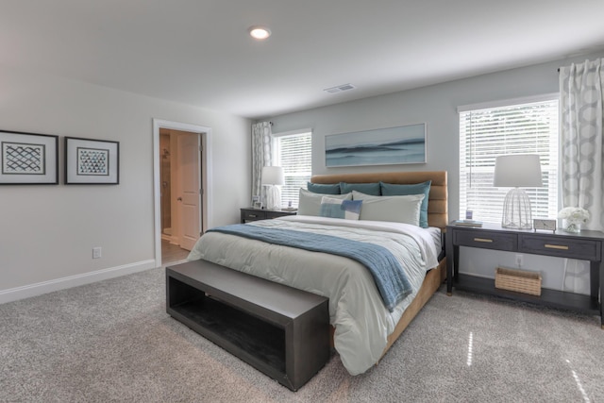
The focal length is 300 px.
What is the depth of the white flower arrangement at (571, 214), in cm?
259.0
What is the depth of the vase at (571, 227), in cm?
267.2
